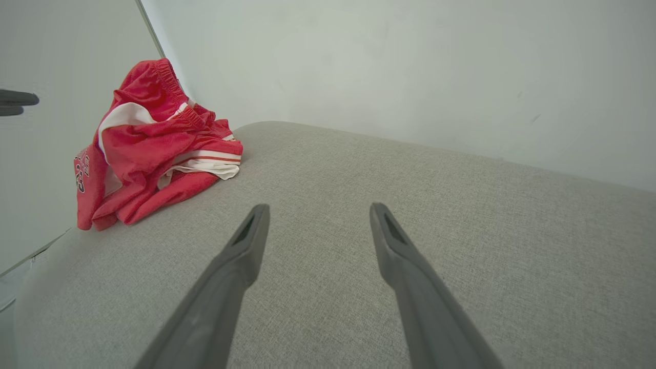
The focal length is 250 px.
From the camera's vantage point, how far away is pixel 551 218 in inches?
8.37

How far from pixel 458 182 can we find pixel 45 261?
510 millimetres

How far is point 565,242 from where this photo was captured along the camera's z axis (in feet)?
0.63

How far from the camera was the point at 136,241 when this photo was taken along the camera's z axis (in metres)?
0.28

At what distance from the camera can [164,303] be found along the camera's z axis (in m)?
0.21

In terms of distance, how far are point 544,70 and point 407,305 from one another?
445mm

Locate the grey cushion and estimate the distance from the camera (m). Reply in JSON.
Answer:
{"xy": [409, 169], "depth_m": 0.299}

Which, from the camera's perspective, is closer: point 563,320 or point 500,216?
point 563,320

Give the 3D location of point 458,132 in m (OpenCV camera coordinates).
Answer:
(0.248, -0.094, 0.465)

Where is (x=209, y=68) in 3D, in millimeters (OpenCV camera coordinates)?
(-379, -372, 812)

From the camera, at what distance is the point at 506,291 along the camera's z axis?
0.550ft

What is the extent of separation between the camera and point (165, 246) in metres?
0.26

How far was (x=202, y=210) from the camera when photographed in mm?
292

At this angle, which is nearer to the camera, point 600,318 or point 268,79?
point 600,318

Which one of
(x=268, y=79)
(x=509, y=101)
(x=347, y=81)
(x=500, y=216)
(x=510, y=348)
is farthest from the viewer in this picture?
(x=268, y=79)

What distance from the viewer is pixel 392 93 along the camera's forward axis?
1.638 feet

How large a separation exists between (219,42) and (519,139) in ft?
2.53

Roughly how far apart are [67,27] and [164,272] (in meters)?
0.85
